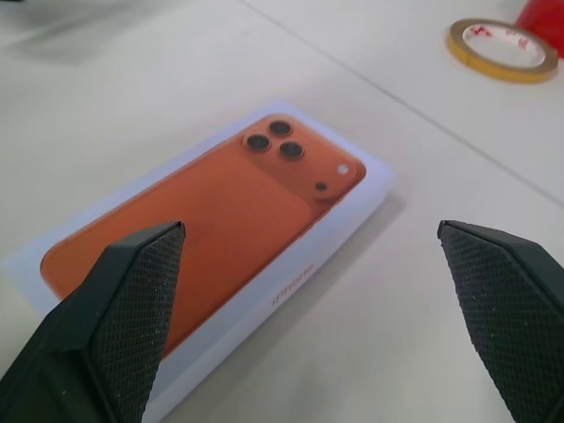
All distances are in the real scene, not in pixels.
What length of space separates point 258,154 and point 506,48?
1.112 feet

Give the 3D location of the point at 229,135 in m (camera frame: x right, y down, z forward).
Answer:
(-0.031, -0.045, 0.220)

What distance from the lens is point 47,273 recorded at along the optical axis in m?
0.153

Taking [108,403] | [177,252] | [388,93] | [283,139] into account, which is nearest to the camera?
[108,403]

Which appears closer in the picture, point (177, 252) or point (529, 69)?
point (177, 252)

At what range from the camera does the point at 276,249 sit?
171 millimetres

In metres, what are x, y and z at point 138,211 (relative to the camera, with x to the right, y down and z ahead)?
(-0.069, 0.000, 0.178)

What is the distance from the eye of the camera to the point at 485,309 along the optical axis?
0.269 ft

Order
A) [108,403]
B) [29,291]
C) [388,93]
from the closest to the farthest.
[108,403], [29,291], [388,93]

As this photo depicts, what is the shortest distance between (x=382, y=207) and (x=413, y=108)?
0.397 feet

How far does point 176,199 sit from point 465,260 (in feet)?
0.447

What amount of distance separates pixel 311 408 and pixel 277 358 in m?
0.025

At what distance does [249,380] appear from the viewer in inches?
6.43

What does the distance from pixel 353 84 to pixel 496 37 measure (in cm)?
20.8

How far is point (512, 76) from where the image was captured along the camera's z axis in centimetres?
35.4

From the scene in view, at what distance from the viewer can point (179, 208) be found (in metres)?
0.182

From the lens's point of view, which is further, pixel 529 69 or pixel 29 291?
pixel 529 69

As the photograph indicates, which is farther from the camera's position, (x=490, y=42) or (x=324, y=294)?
(x=490, y=42)

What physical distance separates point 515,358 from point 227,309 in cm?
10.2

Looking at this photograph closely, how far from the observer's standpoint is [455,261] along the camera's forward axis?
0.317 ft

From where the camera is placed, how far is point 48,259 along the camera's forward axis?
158 millimetres

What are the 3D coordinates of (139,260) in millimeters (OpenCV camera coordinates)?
(-28, 10, 73)

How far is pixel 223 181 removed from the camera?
196 mm
